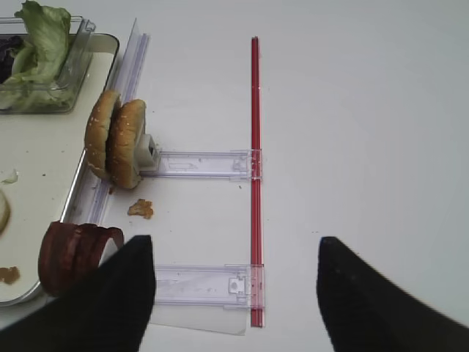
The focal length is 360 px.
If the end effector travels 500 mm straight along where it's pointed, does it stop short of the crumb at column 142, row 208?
no
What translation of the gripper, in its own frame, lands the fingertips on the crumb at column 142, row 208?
left by 9.6 cm, then down by 10.4 cm, then forward by 23.0 cm
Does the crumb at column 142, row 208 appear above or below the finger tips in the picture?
above
